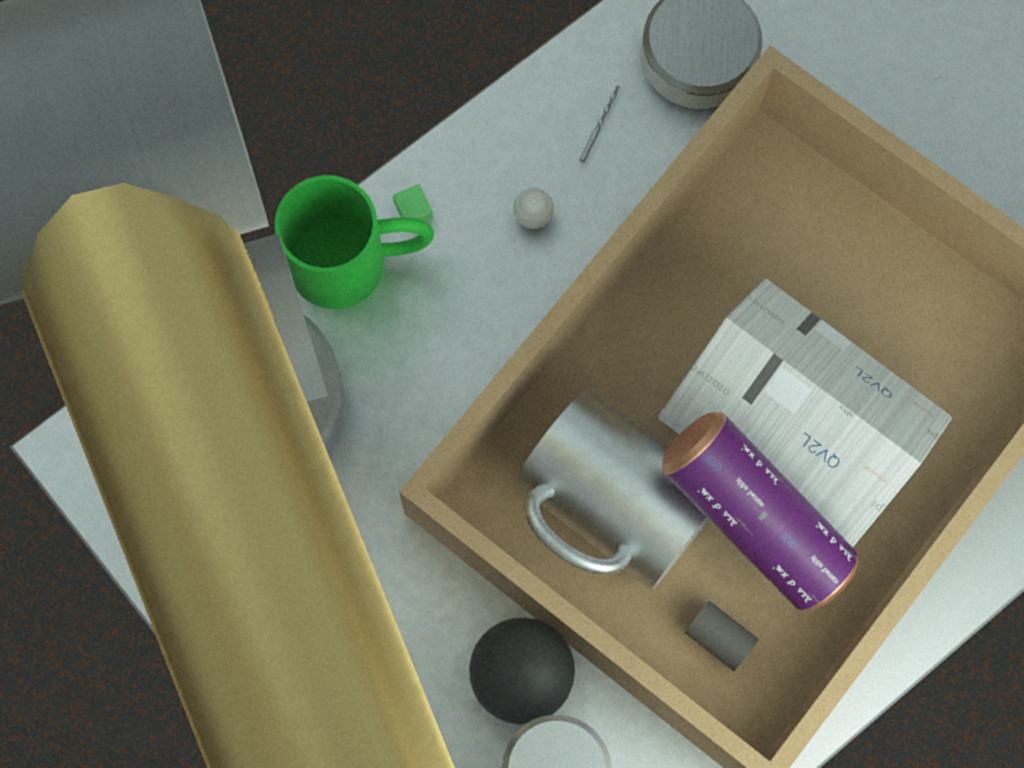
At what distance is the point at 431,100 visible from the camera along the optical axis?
2.156 meters

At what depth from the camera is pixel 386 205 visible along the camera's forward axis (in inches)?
53.27

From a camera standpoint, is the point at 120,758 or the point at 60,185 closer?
the point at 60,185

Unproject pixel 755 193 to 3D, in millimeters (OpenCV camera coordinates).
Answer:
(173, -135, 1355)

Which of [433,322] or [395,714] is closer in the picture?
[395,714]

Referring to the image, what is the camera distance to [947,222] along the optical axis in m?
1.316

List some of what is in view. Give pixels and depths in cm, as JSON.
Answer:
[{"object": "can", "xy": [699, 49], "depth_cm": 134.9}, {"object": "ball", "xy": [521, 670], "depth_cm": 120.1}]

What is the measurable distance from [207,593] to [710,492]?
0.574m

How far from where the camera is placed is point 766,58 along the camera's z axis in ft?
4.278

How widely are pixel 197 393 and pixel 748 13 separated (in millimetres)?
800

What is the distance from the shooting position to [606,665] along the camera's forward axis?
48.49 inches

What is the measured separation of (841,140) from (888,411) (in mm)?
217

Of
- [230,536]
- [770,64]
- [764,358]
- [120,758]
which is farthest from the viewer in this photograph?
[120,758]

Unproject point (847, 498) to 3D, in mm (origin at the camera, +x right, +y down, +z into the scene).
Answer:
(215, 73, 1221)

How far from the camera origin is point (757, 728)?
1258 mm

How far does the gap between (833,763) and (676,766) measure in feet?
2.504

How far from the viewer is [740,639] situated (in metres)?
1.246

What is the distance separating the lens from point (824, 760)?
125.7 centimetres
